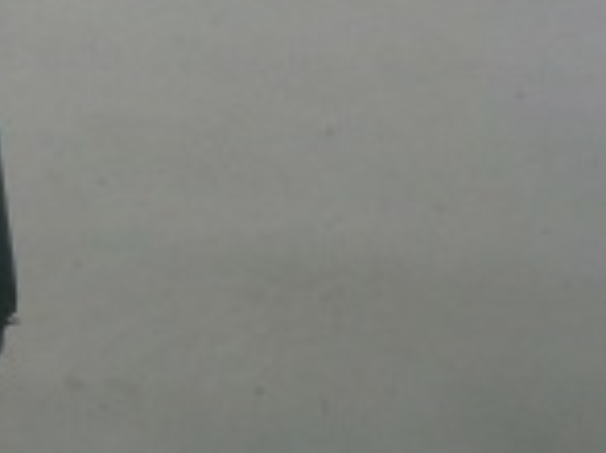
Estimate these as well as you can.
What's the depth of the spot at pixel x=537, y=26 in this frame? 16.0 cm
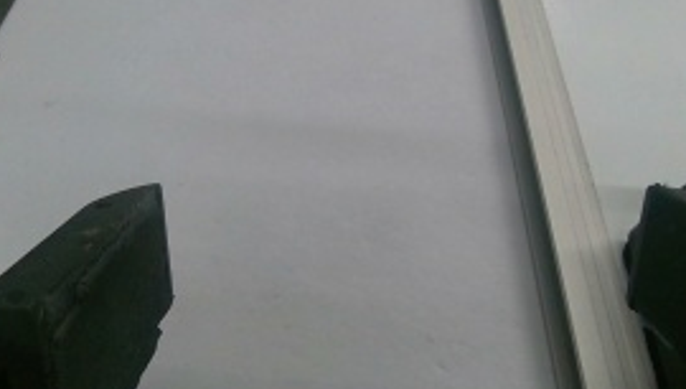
What's the depth of the spot at pixel x=29, y=44 in this frame? 18.7 cm
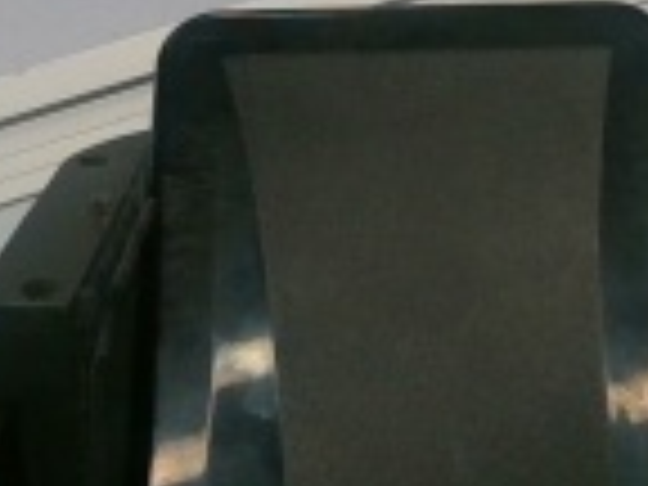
What's the depth of the spot at pixel x=195, y=177 in this frame? 8.3 cm
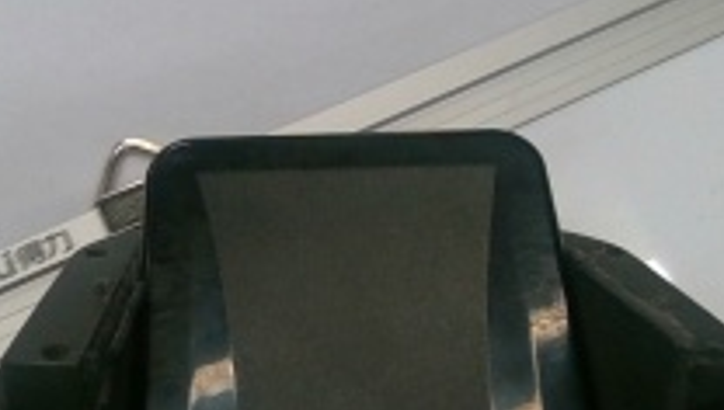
What's the depth of the spot at pixel x=576, y=189 in this frame? 13.9 cm
